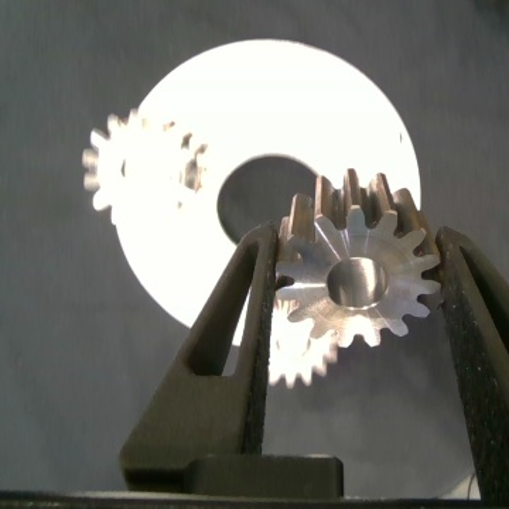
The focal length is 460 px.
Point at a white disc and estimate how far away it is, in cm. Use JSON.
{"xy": [270, 98], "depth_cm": 19.3}
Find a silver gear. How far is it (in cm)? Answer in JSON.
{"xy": [355, 235], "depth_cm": 10.7}
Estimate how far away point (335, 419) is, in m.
0.258
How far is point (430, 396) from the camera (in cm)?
26.2
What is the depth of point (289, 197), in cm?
21.3
